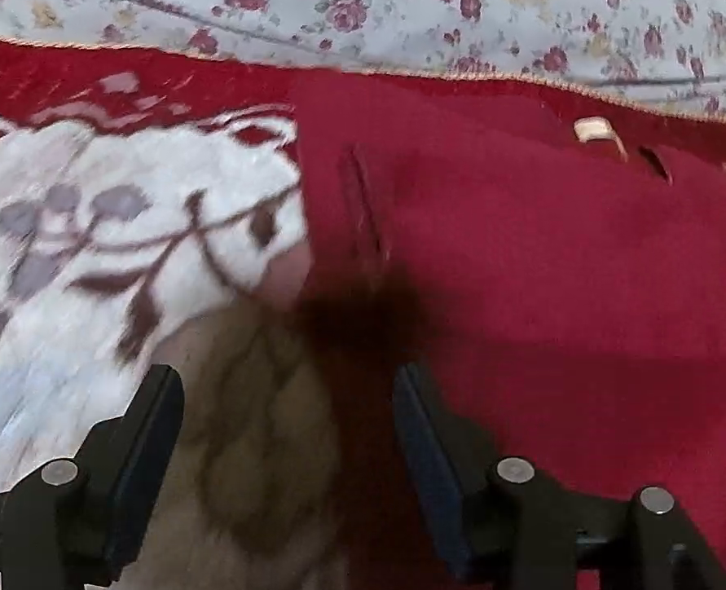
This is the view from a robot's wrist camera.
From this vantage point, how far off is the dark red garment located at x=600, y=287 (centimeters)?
18.9

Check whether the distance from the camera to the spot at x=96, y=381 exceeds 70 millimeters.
Yes

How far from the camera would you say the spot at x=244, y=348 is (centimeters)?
17.1

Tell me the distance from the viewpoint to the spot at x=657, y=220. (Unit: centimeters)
23.4

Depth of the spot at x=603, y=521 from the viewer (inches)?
3.0

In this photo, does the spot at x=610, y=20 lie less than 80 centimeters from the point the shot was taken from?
Yes

